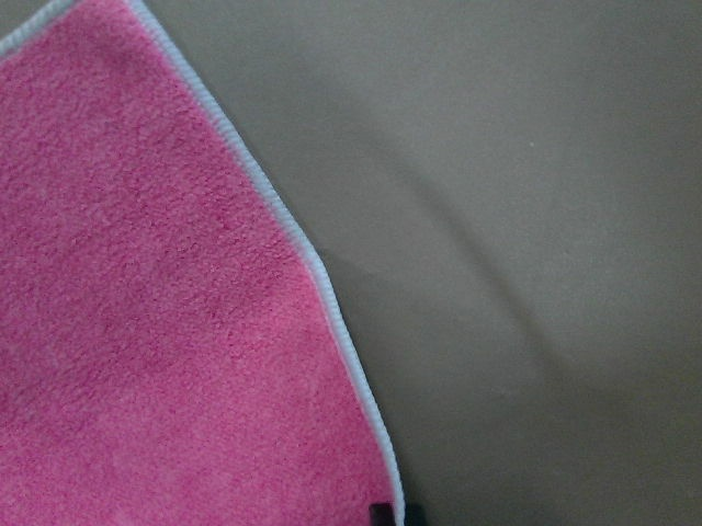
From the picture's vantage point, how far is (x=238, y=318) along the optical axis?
19.6 cm

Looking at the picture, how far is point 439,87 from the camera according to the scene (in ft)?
0.624

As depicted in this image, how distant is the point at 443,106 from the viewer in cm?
19.1

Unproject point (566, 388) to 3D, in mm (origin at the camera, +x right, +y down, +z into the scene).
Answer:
(86, 51, 204)

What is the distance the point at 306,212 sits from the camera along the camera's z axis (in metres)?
0.196

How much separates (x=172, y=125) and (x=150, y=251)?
4.8 cm

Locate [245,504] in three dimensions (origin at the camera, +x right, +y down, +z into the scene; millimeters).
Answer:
(-42, 96, 199)

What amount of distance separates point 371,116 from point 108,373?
14.1 cm

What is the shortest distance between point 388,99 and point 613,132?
0.086 metres

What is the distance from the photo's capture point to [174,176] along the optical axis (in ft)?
0.627

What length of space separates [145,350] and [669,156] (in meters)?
0.214

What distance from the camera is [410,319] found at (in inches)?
7.91

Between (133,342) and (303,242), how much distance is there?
76 mm

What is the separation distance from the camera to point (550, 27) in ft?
0.615

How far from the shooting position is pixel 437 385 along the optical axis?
0.204m

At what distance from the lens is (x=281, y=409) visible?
0.646 feet

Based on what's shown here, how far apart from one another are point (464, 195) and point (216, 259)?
98 millimetres

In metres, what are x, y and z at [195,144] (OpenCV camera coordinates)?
(-0.059, -0.044, 0.191)
